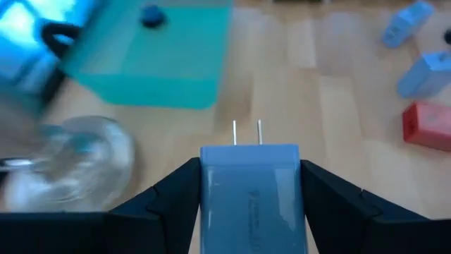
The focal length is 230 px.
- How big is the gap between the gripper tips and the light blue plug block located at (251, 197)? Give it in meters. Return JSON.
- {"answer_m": 0.018}
